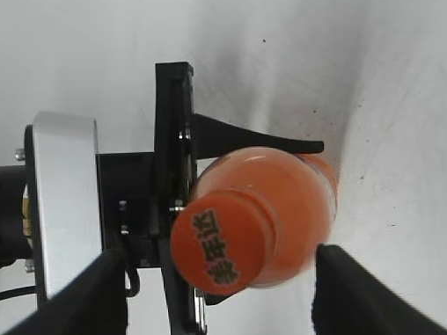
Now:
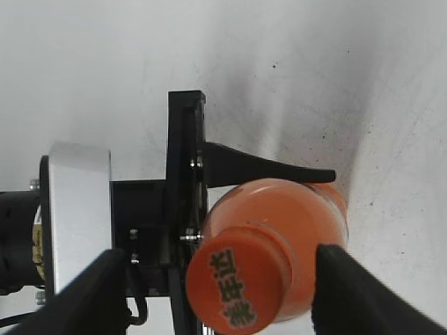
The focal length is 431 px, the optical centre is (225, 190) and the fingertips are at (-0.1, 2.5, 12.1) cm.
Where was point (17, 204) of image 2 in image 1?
[6, 178]
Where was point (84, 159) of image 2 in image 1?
[70, 128]
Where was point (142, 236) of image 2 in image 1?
[130, 206]
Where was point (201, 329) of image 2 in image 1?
[192, 299]
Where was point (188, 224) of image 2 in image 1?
[178, 196]
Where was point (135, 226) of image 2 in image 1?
[124, 197]
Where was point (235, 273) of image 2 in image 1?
[218, 232]
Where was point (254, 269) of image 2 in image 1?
[237, 230]
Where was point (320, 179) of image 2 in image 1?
[309, 150]
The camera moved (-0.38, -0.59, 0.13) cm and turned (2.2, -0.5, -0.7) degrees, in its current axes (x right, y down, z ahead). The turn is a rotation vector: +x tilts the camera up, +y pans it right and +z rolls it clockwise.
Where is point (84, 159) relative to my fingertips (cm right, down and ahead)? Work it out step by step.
Same point in image 1: (70, 128)
Lens distortion: small
With the camera's turn undone = (70, 128) rotated by (-2.2, 0.5, 0.7) degrees = (76, 143)
Disparity in y = 143 - 159 = -16 px
Pixels from centre = 143 - 190 = -47 px
Depth = (focal length * move down - pixels from centre * move ahead) / disparity = (431 * (-0.59) - (-47) * 0.13) / (-16) = (-254.29 - (-6.11)) / (-16) = -248.18 / (-16) = 15.5 cm
Right of the camera = (x - centre x) * depth / focal length = (84 - 225) * 15.5 / 431 = -5.1 cm
Down from the camera = (y - centre y) * depth / focal length = (159 - 190) * 15.5 / 431 = -1.1 cm
Offset = (right, down, depth) - fingertips = (-5.1, -1.1, 15.5) - (-0.1, 2.5, 12.1) = (-5.0, -3.6, 3.4) cm
Between the fingers? no
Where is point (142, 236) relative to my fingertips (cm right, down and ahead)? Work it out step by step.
Same point in image 1: (130, 206)
Lens distortion: small, but the shift is too small to rely on once the turn is undone
Estimated depth ~ 20.6 cm
Right of the camera = (x - centre x) * depth / focal length = (142 - 225) * 20.6 / 431 = -4.0 cm
Down from the camera = (y - centre y) * depth / focal length = (236 - 190) * 20.6 / 431 = 2.2 cm
Offset = (right, down, depth) - fingertips = (-4.0, 2.2, 20.6) - (-0.1, 2.5, 12.1) = (-3.9, -0.3, 8.5) cm
Between the fingers? no
